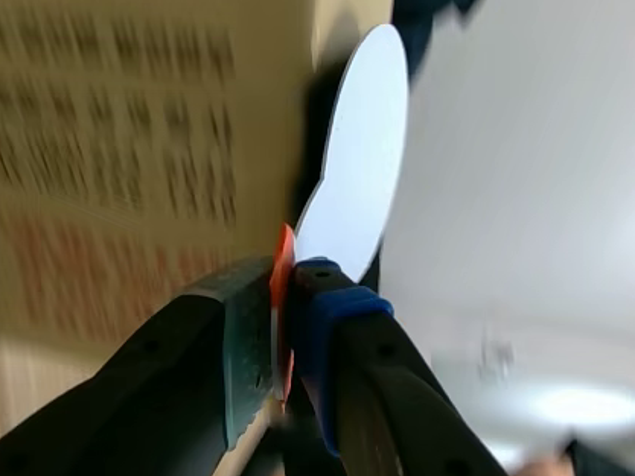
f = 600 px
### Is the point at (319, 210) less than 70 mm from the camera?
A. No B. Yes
A.

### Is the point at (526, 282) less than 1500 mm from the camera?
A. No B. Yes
A.

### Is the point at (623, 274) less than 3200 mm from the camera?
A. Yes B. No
A.

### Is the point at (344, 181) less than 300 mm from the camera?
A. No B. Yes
B.

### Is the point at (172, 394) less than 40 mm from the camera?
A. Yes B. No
B.

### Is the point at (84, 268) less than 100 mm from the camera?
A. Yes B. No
B.

